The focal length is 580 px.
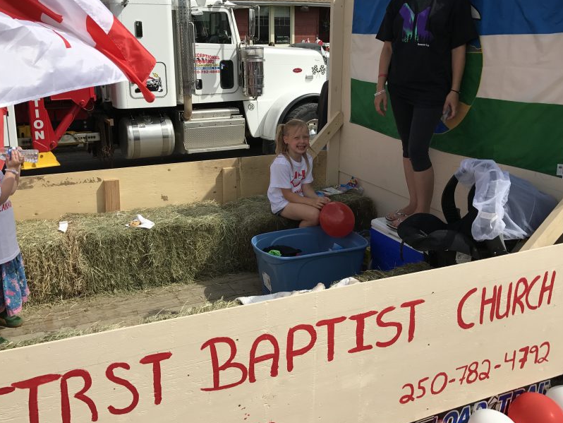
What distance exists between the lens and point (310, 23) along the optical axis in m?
23.6

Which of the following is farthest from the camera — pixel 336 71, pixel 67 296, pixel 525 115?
pixel 336 71

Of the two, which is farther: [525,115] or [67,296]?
[67,296]

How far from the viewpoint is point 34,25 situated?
10.3ft

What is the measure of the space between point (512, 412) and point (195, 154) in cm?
821

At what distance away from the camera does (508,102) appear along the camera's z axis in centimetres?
334

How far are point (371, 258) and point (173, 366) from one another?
271cm

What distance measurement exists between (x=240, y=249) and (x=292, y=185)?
2.15 ft

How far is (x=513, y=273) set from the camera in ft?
7.74

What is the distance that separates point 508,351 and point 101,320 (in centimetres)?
256

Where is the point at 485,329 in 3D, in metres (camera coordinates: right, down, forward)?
(0.84, 0.48, 2.40)

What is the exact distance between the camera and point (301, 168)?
15.1 ft

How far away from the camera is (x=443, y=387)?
240 cm

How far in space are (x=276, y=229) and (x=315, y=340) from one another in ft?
8.69

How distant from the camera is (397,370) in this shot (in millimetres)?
2241

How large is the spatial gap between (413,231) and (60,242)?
2470 millimetres

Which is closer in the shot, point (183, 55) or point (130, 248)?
point (130, 248)

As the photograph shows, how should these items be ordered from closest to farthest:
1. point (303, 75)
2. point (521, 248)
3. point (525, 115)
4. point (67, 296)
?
1. point (521, 248)
2. point (525, 115)
3. point (67, 296)
4. point (303, 75)

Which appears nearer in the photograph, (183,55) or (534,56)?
(534,56)

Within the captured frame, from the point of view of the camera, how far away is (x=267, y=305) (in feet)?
6.27

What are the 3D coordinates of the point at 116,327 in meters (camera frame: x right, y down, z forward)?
(-0.83, 0.58, 2.94)

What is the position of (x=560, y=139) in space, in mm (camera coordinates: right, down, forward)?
(1437, -371, 2964)

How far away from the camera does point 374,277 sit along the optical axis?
3.26m
